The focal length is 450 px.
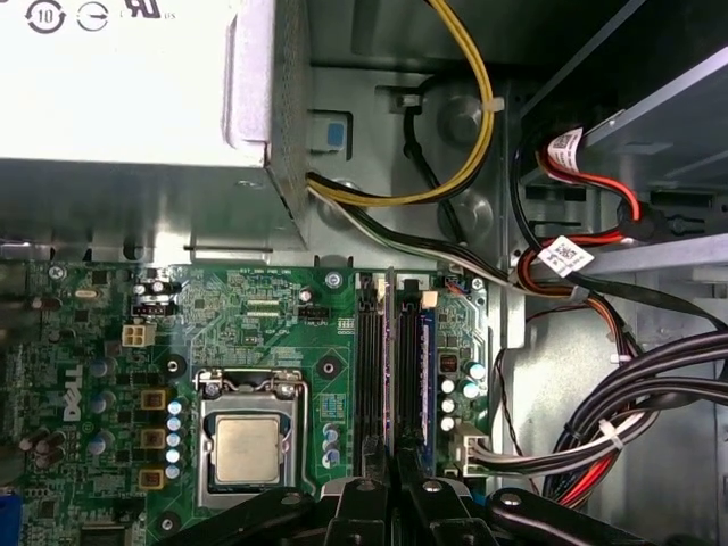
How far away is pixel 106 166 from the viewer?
0.08m

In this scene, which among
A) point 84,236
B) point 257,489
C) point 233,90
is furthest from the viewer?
point 257,489

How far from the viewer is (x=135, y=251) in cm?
22.5

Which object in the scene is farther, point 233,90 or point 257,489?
point 257,489

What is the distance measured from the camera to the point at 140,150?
0.08 metres

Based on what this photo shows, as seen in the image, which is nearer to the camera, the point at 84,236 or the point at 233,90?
the point at 233,90

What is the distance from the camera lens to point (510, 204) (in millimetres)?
241

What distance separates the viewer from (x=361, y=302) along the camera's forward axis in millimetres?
218

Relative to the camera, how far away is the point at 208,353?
219 millimetres

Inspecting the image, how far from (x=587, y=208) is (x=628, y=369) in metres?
0.10

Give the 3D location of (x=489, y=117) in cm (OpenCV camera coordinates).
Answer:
(4.8, -6.1, 17.0)

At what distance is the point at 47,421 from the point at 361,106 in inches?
8.72

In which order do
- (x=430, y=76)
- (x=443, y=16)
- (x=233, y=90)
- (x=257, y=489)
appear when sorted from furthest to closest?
(x=430, y=76) > (x=257, y=489) > (x=443, y=16) > (x=233, y=90)

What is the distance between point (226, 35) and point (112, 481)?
214 millimetres

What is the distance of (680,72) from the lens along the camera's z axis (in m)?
0.13

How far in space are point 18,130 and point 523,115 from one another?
224 mm

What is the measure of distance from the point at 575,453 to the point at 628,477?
0.358 ft

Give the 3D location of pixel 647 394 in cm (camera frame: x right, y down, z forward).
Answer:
(11.1, 4.5, 17.4)

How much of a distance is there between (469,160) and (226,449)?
0.556 feet

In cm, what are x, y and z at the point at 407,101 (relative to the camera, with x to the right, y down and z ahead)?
(2.4, -9.4, 23.7)

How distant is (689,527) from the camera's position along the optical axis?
25.3cm

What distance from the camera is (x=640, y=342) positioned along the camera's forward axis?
0.19 metres

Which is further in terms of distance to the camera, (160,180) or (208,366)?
(208,366)
